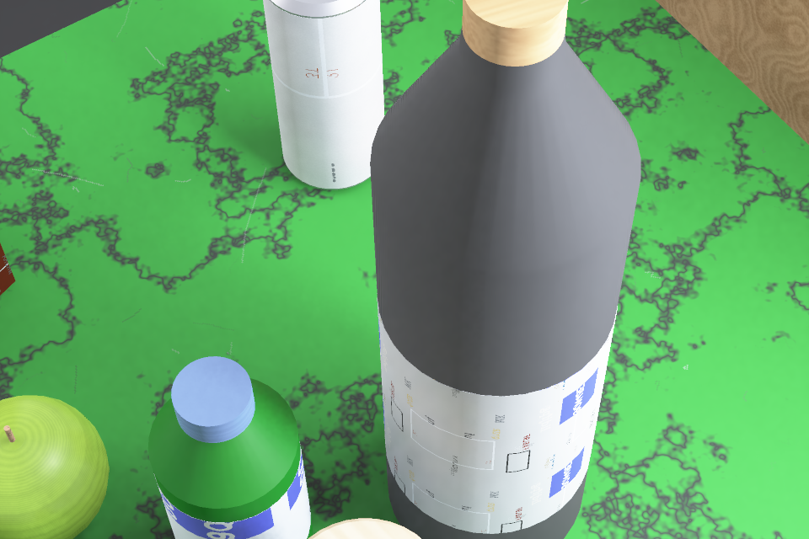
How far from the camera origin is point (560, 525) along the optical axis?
2.172 ft

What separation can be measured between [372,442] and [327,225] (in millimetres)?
125

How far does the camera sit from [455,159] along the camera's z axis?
466 millimetres

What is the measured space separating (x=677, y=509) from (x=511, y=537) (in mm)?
87

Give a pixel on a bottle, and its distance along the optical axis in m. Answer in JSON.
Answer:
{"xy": [229, 457], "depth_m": 0.585}

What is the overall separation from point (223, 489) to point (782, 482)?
0.260 metres

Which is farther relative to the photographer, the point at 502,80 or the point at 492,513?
the point at 492,513

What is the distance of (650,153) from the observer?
0.799 meters

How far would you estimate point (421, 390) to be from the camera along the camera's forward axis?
559 millimetres

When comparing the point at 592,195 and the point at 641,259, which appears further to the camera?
the point at 641,259

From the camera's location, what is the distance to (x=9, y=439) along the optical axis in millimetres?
638

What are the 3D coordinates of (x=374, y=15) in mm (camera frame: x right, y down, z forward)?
(-14, -115, 702)

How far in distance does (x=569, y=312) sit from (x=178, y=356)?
0.280 meters

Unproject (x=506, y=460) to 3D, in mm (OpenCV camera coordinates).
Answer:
(38, 72, 584)

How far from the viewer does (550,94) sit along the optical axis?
1.492 ft

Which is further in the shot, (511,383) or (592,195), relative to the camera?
(511,383)

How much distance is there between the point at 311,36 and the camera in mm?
690

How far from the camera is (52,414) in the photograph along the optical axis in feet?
2.141
